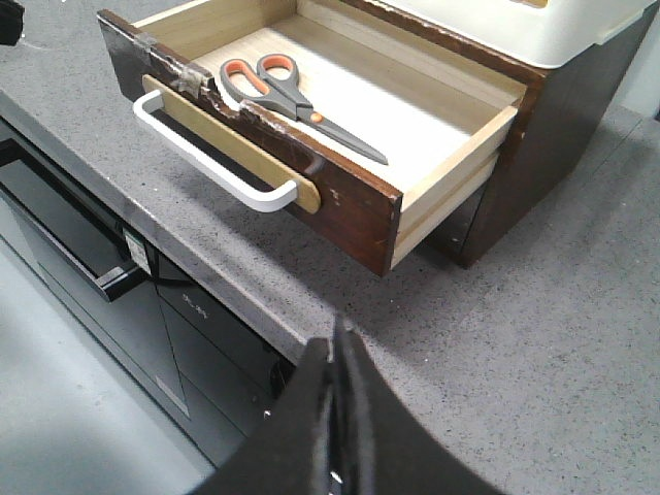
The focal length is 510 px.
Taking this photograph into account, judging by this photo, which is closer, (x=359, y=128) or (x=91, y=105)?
(x=359, y=128)

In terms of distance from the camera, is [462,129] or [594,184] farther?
[594,184]

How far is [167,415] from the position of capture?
49.64 inches

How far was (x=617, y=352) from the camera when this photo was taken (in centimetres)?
45.0

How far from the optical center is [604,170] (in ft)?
2.071

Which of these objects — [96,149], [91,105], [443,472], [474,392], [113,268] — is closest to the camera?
[443,472]

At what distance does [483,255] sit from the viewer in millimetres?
516

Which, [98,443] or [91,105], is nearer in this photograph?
[91,105]

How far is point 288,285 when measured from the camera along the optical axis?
47.6 centimetres

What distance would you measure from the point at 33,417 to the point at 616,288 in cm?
129.9

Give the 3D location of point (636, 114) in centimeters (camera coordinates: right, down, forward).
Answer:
(44.0, -17.1, 72.7)

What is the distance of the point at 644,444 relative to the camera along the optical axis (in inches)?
15.45

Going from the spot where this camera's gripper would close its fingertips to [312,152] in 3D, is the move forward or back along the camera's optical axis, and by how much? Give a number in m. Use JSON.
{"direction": "forward", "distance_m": 0.206}

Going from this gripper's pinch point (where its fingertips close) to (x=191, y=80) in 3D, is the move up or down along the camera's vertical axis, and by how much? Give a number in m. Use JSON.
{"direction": "up", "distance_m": 0.145}

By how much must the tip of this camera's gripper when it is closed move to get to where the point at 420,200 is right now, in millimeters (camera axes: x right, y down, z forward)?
(57, -54, 208)

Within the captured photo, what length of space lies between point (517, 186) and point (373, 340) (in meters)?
0.189

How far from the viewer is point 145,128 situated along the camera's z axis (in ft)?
1.311

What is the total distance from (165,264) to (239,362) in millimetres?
152

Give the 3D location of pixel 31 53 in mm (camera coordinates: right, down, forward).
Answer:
(-417, -258, 723)

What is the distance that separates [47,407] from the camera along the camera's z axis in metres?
1.259

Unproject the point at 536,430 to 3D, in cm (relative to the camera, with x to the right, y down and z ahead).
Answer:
(16.2, 15.0, 39.4)

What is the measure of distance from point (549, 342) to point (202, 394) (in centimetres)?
60.2

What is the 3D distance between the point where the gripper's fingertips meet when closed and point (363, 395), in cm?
3.2

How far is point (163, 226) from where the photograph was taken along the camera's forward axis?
519 millimetres

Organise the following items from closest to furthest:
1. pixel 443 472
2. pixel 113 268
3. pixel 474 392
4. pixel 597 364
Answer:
1. pixel 443 472
2. pixel 474 392
3. pixel 597 364
4. pixel 113 268

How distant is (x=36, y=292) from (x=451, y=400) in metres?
1.436

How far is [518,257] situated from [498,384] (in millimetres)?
151
